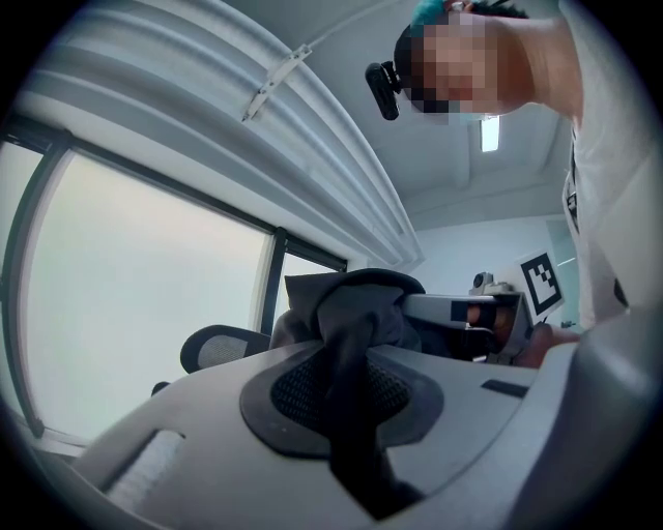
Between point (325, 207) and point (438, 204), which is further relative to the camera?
point (438, 204)

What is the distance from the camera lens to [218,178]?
61.5cm

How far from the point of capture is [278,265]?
1.106 meters

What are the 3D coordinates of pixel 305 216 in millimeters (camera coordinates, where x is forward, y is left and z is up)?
(1024, 188, 322)

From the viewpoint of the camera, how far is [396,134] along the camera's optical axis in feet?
4.975

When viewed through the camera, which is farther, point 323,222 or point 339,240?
point 339,240

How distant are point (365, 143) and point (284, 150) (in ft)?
1.377

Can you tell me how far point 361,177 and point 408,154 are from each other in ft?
5.048

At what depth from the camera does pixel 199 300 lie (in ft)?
2.467

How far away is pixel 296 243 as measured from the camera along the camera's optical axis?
1.251 metres

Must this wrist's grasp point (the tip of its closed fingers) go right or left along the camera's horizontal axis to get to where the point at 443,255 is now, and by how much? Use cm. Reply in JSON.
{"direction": "right", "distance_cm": 162.6}

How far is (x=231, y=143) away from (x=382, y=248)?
72.65 inches

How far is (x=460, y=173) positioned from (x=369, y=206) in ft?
6.332

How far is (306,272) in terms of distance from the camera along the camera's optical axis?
4.610ft

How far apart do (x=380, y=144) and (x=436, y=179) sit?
1.143 m

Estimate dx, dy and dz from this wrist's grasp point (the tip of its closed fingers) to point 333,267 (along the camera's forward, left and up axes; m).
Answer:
(1.531, 0.006, 0.018)

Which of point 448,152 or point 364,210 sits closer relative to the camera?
point 364,210

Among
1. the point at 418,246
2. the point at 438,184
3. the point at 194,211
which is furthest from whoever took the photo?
the point at 438,184

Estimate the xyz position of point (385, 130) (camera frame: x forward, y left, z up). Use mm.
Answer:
(1503, -644, 1623)

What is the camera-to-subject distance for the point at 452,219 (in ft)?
6.703

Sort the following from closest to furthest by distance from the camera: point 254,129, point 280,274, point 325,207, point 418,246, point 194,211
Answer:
point 254,129
point 194,211
point 280,274
point 325,207
point 418,246

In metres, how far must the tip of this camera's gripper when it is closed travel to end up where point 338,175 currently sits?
0.938

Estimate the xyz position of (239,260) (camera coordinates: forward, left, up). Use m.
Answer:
(0.979, 0.636, 0.027)

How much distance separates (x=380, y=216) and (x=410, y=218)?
1.580m

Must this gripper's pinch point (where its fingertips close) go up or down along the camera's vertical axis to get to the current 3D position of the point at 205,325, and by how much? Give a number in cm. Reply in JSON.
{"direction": "down", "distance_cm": 32.0}

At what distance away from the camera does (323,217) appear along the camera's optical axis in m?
1.201

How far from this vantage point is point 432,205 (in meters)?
2.282
